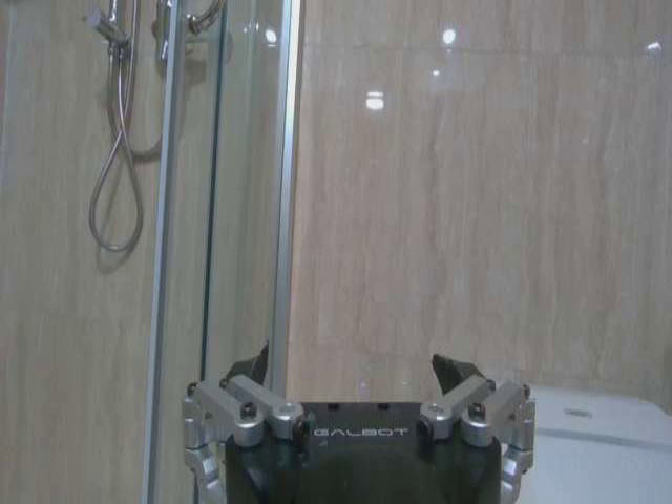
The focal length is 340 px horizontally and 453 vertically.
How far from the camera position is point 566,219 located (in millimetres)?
814

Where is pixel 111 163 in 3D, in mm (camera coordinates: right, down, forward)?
(-610, -194, 921)

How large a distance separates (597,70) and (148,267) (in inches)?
47.20

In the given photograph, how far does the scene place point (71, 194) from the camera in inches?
36.94

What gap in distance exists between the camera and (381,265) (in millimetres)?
858

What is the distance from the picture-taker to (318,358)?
2.793ft

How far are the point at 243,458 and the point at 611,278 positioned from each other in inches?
37.68

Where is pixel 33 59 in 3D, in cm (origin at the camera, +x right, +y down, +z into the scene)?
(-87.4, -43.2, 98.2)

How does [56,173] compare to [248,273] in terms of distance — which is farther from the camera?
[56,173]

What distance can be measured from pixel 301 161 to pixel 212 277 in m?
0.454

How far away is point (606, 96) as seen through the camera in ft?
2.691

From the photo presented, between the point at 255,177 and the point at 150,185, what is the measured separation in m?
0.369

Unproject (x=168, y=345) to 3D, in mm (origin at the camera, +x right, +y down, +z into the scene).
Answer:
(-222, 86, 450)

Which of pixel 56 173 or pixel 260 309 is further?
pixel 56 173

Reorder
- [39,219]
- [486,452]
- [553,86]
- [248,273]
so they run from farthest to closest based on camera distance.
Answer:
[39,219], [553,86], [248,273], [486,452]

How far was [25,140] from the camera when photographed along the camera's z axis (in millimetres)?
967

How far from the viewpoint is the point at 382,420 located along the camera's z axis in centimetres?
12.9

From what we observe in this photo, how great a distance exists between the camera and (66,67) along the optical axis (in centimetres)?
96.7

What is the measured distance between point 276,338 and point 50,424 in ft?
2.087

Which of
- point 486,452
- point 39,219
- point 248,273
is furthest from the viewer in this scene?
point 39,219

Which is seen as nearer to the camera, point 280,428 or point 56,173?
point 280,428

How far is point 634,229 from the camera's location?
2.588 feet

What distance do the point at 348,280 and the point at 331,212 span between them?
0.456ft
